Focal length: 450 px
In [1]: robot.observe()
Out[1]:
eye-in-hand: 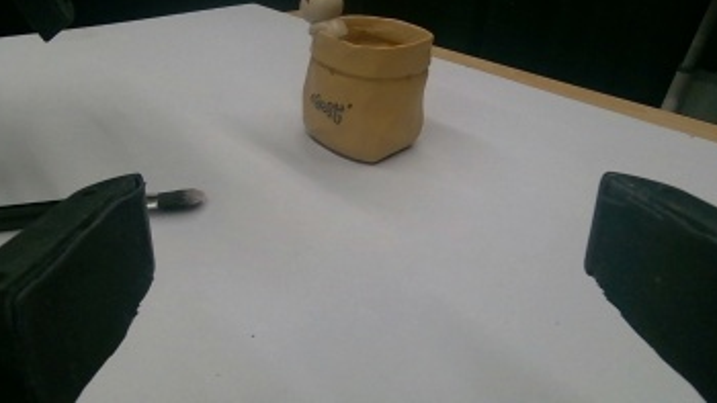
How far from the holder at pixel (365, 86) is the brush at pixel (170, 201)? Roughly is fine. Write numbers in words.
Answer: Thirteen centimetres.
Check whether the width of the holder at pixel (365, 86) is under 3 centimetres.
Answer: Nope.
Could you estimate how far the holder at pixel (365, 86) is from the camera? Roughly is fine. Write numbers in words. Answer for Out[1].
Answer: Twenty-seven centimetres.
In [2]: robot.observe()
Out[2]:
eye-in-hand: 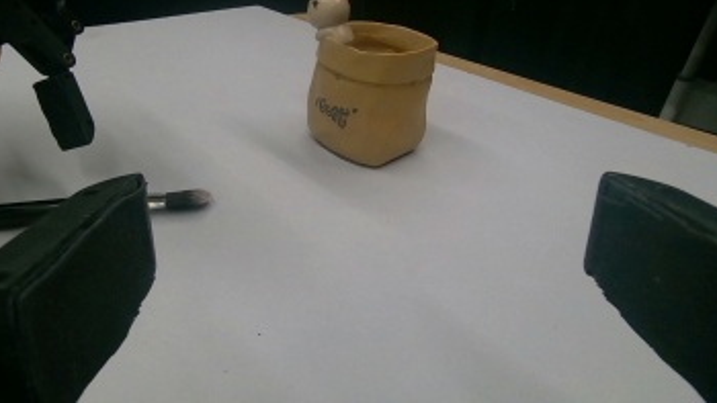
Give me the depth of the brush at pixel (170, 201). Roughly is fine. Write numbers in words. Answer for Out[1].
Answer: Twenty-four centimetres.
